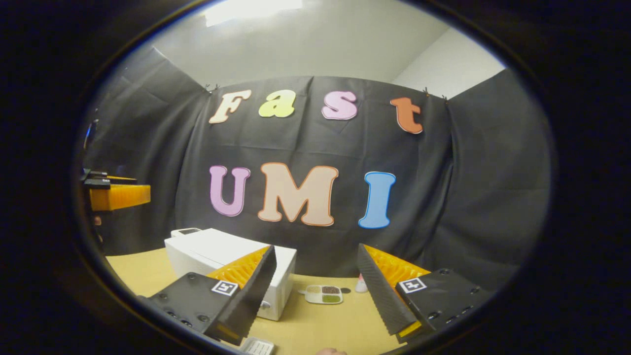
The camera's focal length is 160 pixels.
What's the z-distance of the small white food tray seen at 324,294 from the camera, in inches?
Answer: 20.5 inches
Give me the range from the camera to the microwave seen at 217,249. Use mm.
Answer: 404 millimetres
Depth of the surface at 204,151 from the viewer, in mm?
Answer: 768 millimetres
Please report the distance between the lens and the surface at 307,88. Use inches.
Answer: 30.1 inches
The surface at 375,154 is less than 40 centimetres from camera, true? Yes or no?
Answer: No
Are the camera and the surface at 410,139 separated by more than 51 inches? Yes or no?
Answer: No
